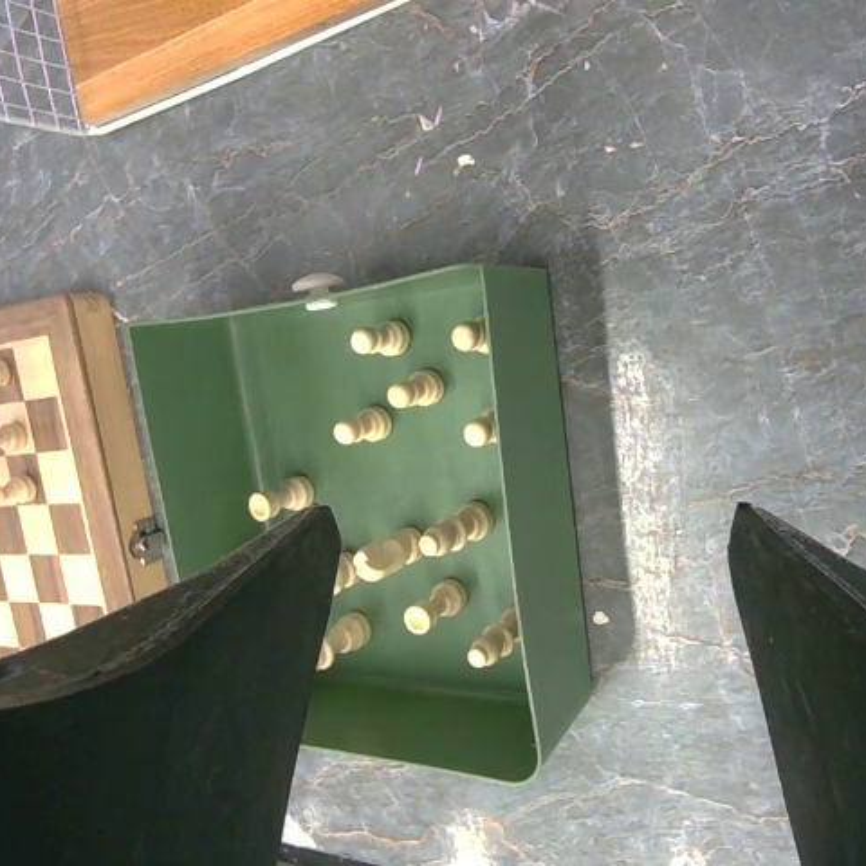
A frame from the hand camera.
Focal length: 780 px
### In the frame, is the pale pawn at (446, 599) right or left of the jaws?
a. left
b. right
a. left

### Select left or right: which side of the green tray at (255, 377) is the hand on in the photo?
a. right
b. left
a. right

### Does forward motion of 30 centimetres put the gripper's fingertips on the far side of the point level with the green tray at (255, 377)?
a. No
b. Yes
b. Yes

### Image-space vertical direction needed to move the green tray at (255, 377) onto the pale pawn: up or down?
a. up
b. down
b. down

